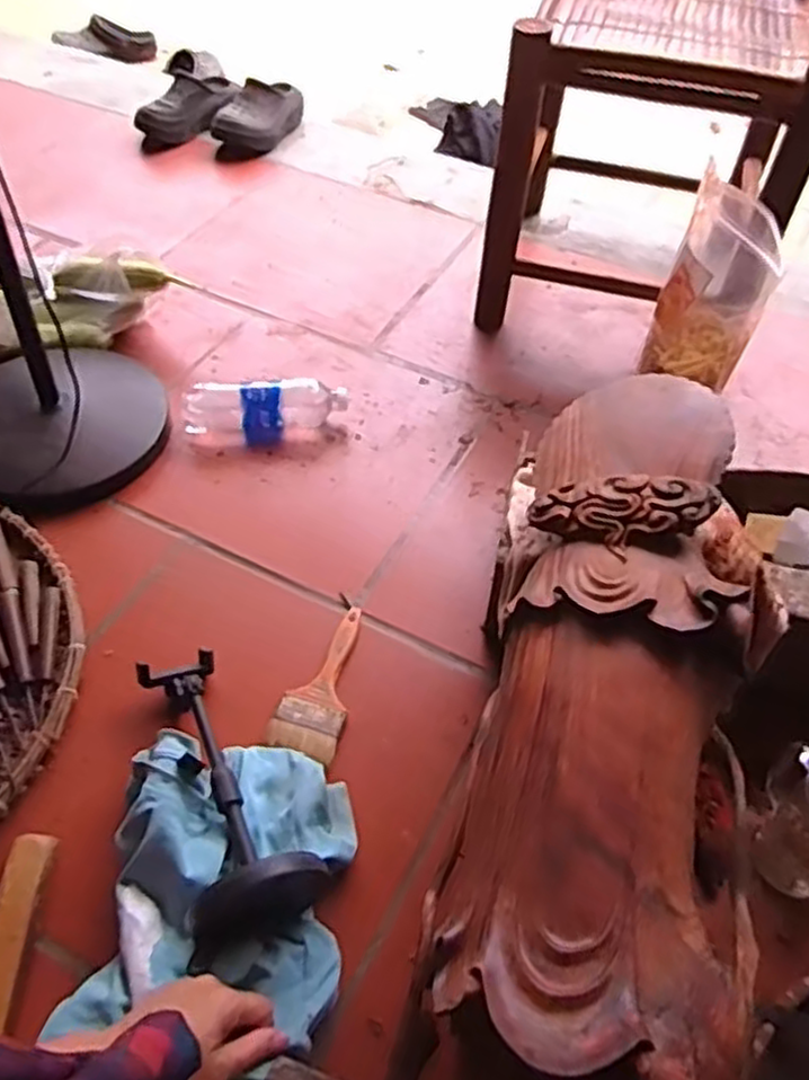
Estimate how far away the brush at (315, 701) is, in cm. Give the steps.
Edges: (354, 605), (296, 752)
Real span across the view ≈ 15.9 cm
Span in pixels = √((354 − 296)² + (752 − 605)²) = 158 px
Focal length ≈ 800 px
Distance from the camera = focal length × real span / span in pixels = 800 × 15.9 / 158 = 80.5 cm
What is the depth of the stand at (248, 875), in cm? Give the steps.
Edges: (206, 649), (266, 929)
Real span across the view ≈ 24.9 cm
Span in pixels = √((266 − 206)² + (929 − 649)²) = 286 px
Distance from the camera = focal length × real span / span in pixels = 800 × 24.9 / 286 = 69.7 cm
